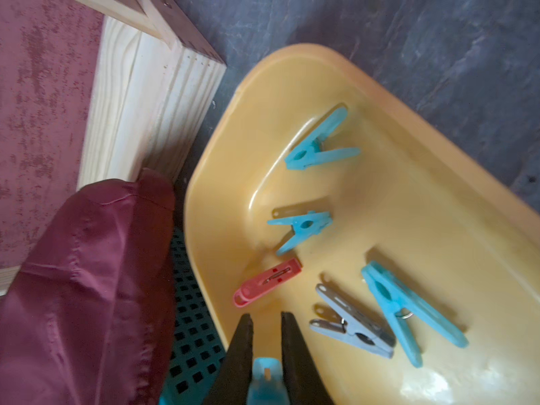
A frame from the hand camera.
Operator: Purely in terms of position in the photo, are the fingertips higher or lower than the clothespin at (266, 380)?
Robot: higher
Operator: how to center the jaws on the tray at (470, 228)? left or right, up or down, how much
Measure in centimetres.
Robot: 10.5 cm to the right; 2.3 cm up
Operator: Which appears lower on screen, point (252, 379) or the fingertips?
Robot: point (252, 379)
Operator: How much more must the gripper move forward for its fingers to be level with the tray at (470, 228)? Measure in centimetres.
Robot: about 3.6 cm
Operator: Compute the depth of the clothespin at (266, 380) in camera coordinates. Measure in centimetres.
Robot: about 7.0 cm
